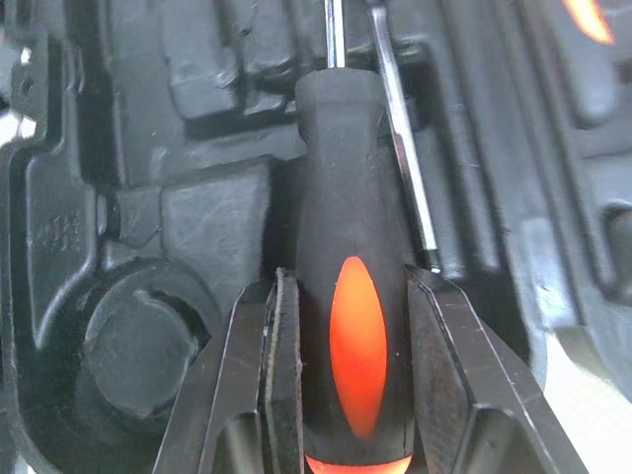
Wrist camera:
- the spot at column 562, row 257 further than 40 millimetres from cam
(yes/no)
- Yes
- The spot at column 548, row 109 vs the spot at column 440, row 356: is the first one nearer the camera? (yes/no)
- No
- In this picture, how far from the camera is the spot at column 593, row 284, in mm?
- Looks like 87 millimetres.
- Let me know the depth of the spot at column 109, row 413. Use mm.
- Around 106 millimetres.
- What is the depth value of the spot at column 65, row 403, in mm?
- It's 109 millimetres away.
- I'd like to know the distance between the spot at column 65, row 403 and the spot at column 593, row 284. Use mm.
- Close to 140 millimetres.
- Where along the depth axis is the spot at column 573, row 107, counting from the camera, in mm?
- Its depth is about 94 millimetres.
